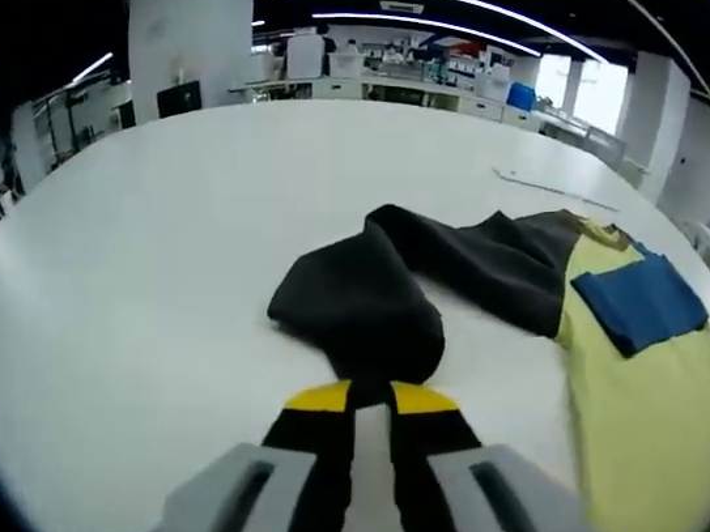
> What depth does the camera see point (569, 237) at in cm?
Roughly 24.4 cm
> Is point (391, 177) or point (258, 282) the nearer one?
Point (258, 282)
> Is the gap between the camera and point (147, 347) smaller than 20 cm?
Yes
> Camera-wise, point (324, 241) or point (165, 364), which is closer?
Point (165, 364)
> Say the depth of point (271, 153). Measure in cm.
Roughly 38.6 cm
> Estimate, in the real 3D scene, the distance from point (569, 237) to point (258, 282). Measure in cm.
Roughly 31.9 cm
